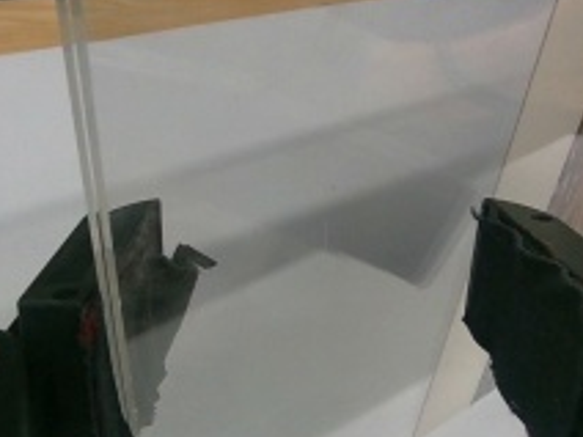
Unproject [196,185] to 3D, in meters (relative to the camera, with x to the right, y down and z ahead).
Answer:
(-0.012, -0.004, 0.077)

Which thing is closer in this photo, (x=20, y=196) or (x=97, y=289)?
(x=97, y=289)

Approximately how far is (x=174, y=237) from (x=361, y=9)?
39 mm

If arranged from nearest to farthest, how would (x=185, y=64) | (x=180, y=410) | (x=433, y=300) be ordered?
(x=185, y=64) < (x=180, y=410) < (x=433, y=300)

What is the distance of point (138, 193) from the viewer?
7.3 centimetres

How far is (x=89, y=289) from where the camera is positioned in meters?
0.072

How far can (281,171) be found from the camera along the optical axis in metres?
0.084

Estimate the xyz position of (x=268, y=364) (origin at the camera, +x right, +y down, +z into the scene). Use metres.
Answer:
(-0.004, 0.025, 0.104)

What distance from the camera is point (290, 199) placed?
0.087m

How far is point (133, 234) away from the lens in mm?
75

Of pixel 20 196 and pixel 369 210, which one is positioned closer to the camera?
pixel 369 210

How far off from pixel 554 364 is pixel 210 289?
0.048 meters

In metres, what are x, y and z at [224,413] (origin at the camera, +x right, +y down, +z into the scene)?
(-0.012, 0.034, 0.103)

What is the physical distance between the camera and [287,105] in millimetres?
79

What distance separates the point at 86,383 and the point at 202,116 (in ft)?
0.116

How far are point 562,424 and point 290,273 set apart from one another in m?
0.043

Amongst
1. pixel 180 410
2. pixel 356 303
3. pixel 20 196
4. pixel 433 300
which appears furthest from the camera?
pixel 20 196

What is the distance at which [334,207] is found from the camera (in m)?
0.094

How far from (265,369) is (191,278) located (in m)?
0.029

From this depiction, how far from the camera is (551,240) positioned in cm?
8.8

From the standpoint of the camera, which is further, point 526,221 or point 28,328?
point 526,221

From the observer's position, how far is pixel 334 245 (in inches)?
3.86
